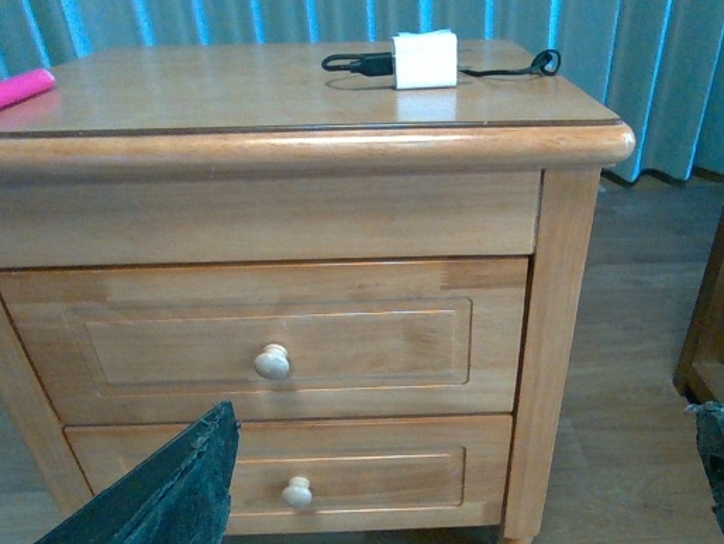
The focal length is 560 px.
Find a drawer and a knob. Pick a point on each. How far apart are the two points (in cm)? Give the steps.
Drawer: at (413, 337), depth ≈ 42.1 cm
Knob: at (272, 365), depth ≈ 40.5 cm
Difference in the image plane ≈ 10.3 cm
Depth difference = 42.1 − 40.5 = 1.6 cm
Straight-line distance = √(difference in the image plane² + depth difference²) = √(10.3² + 1.6²) = 10.4 cm
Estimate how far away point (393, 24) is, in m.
1.396
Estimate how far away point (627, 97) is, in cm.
150.1
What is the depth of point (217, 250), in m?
0.377
